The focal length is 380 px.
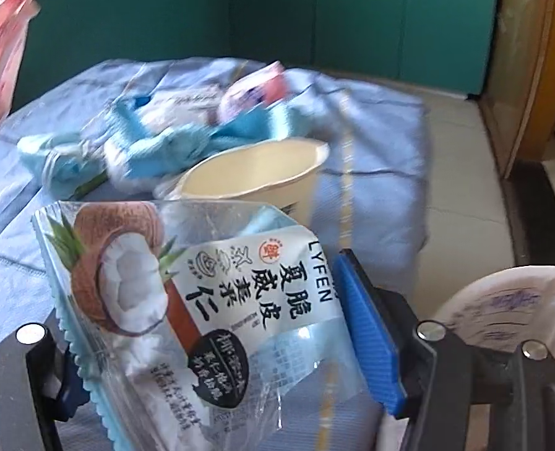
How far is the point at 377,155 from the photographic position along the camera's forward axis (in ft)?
1.193

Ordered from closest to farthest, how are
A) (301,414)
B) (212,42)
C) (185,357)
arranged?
(185,357), (301,414), (212,42)

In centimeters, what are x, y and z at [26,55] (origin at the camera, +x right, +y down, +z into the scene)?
(-60.8, -39.4, 70.8)

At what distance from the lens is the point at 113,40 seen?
0.992 meters

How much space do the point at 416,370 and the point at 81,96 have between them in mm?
545

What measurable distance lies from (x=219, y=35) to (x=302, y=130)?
1.605 metres

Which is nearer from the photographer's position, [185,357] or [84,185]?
[185,357]

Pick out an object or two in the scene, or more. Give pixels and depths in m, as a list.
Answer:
- coconut snack bag (177,317): 0.085 m

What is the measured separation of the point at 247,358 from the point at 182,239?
0.034 m

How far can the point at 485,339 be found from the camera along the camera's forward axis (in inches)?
11.39

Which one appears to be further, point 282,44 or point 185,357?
point 282,44

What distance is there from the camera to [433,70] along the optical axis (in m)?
1.559

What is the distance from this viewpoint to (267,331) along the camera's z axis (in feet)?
0.314

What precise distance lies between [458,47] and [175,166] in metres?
1.657

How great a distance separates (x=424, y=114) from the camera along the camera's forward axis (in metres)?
0.442

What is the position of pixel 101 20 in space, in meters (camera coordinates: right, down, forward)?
(-0.510, -0.588, 0.905)

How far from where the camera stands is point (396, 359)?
7.7cm

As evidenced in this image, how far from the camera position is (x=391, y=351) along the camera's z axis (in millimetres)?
78
